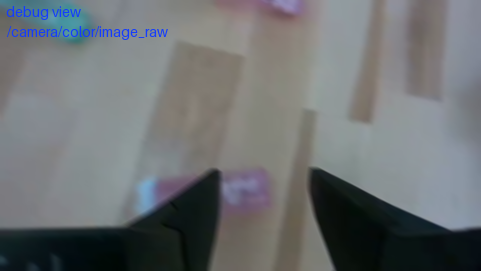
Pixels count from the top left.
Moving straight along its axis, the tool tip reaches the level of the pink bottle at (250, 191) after 1 inch.
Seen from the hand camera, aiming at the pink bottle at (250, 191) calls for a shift down.
